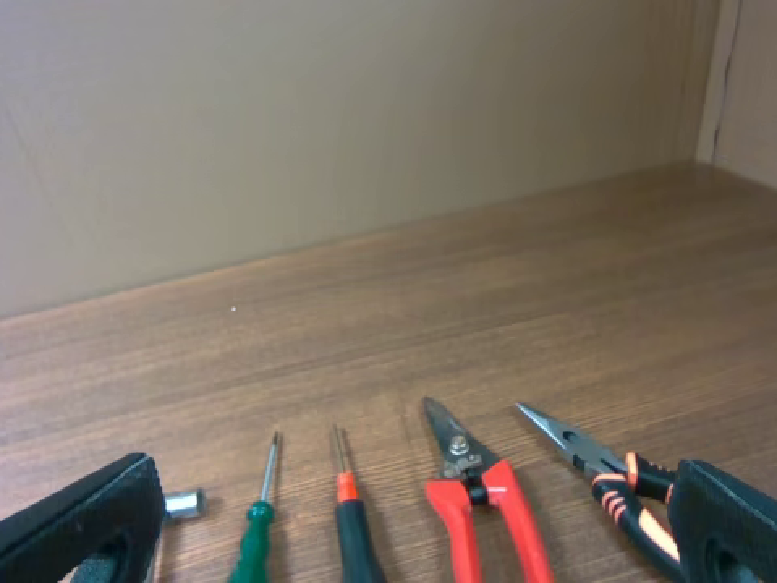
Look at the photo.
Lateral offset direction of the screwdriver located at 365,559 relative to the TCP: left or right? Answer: left
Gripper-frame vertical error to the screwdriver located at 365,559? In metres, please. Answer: down by 0.158m
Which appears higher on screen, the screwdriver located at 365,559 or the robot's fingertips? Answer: the robot's fingertips
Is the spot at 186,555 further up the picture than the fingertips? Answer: no
